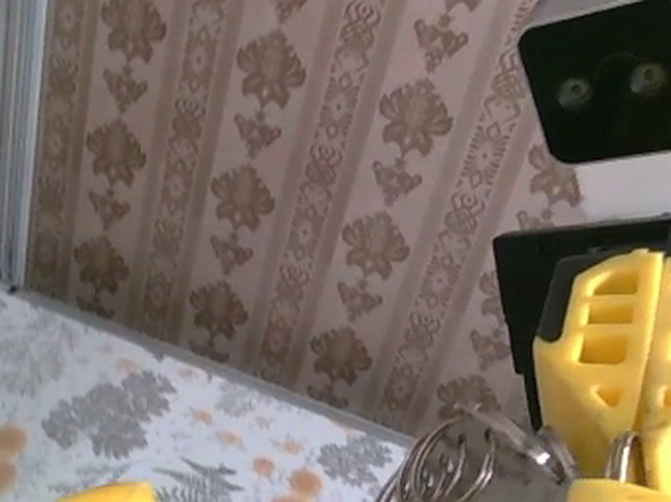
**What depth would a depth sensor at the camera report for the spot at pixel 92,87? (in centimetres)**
Roughly 77.0cm.

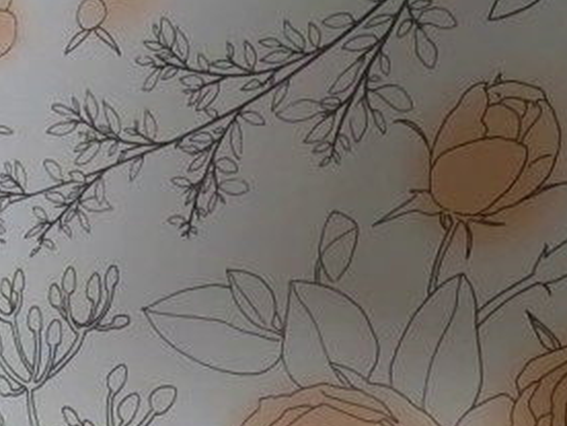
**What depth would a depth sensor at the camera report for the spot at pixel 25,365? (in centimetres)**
Roughly 14.5cm.

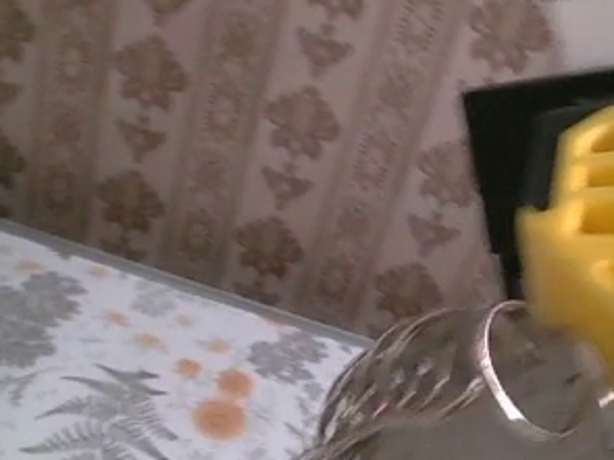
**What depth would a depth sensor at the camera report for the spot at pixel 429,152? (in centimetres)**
Roughly 70.7cm.

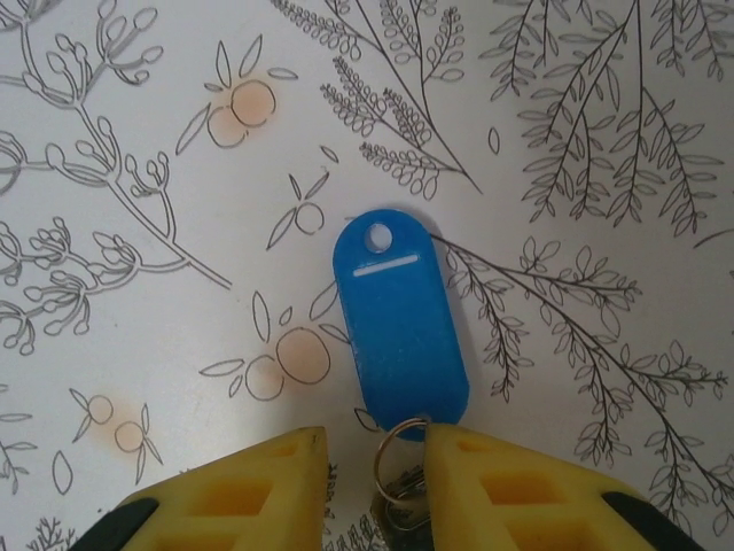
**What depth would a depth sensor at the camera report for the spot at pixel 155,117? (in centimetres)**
Roughly 10.2cm.

